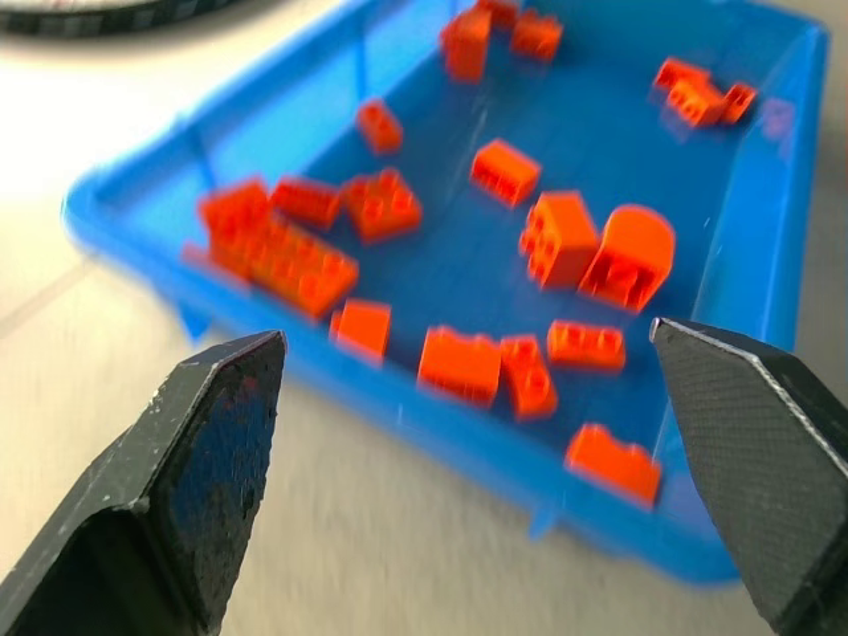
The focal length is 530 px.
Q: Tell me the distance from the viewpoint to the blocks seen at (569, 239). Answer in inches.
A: Maybe 8.6 in.
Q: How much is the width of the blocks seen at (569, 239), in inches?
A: Roughly 1.4 in.
